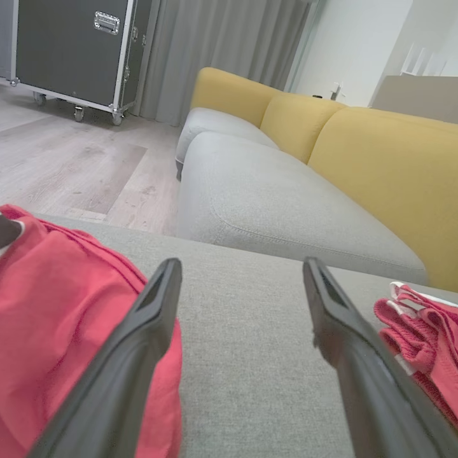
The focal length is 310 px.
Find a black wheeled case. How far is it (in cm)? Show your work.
Pixel: (74, 51)
Edges: (15, 57), (129, 62)
Size in pixels = √((129 - 15)² + (62 - 57)²) = 114 px
Real size ≈ 74.0 cm
Distance = focal length · real size / size in pixels = 310 · 74.0 / 114 = 201.2 cm
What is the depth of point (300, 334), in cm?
27.9
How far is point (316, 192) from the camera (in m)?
0.909
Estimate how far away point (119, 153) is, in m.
1.881
